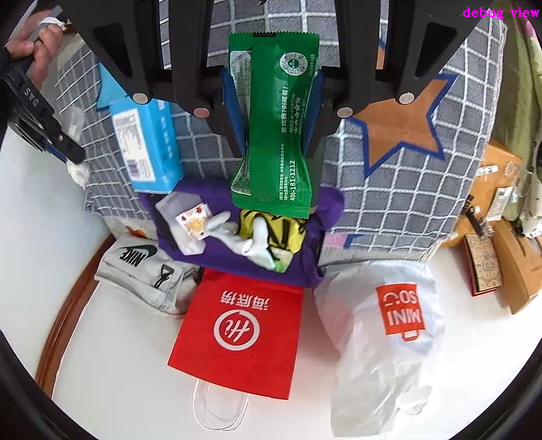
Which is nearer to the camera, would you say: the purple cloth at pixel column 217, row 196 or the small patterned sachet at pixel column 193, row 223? purple cloth
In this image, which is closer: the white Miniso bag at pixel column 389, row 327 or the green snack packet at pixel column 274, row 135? green snack packet
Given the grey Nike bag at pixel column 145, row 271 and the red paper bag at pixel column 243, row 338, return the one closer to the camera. red paper bag
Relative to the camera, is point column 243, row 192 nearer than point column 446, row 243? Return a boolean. true
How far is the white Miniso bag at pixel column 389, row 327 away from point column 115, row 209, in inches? 26.1
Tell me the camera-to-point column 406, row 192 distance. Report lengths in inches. 10.7
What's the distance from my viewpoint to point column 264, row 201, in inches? 5.3
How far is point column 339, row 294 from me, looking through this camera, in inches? 12.9
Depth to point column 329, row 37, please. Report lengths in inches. 6.7
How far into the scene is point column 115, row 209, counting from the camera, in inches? 17.8
